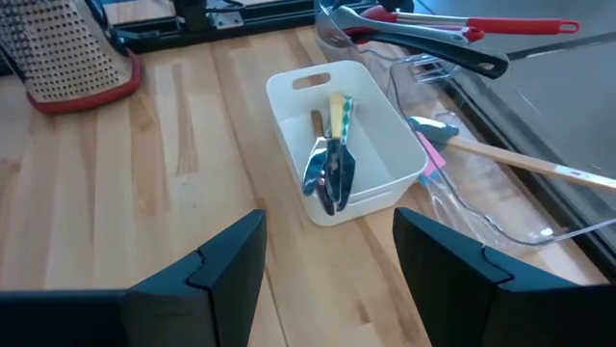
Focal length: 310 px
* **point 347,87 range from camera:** 43.9 cm
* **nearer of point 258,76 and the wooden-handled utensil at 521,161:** the wooden-handled utensil at 521,161
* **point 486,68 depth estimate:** 34.8 cm
